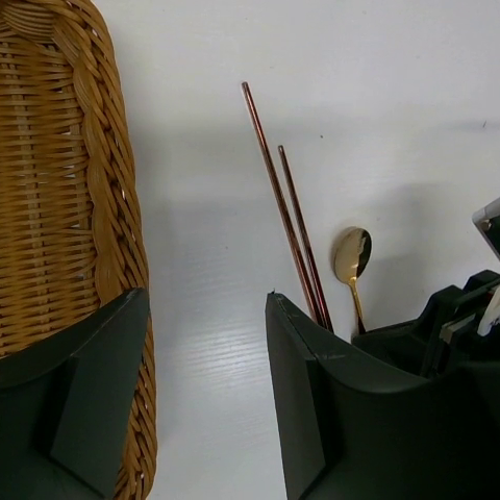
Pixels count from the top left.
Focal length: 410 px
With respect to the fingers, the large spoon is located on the right.
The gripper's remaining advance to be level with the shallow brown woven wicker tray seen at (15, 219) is 8.5 cm.
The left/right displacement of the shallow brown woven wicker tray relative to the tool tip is 11.5 cm left.
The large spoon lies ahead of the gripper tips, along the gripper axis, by 12.5 cm.
